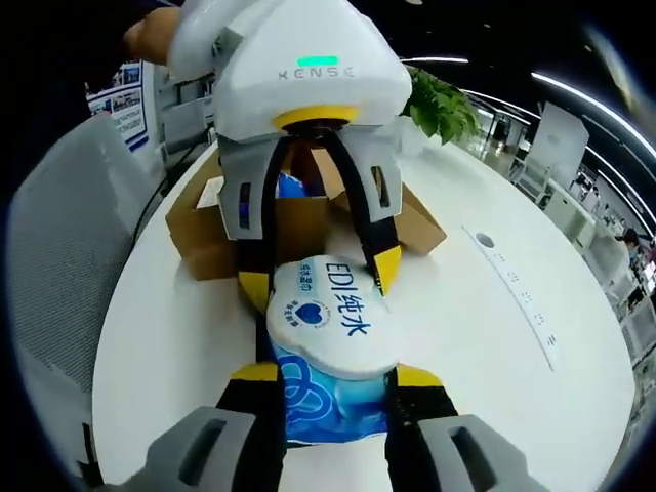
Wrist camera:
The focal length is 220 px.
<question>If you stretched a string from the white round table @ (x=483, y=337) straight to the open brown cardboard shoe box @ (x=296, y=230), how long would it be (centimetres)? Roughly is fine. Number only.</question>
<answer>23</answer>
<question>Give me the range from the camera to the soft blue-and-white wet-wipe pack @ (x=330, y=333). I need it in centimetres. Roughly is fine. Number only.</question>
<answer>10</answer>
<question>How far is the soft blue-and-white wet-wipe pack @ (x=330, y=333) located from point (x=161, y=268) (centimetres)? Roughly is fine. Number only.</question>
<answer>26</answer>
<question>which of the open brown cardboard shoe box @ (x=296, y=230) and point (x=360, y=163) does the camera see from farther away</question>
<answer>open brown cardboard shoe box @ (x=296, y=230)</answer>
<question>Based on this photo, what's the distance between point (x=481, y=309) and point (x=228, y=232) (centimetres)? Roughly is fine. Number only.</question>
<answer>27</answer>
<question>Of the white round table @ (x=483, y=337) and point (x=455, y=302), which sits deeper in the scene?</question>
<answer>point (x=455, y=302)</answer>
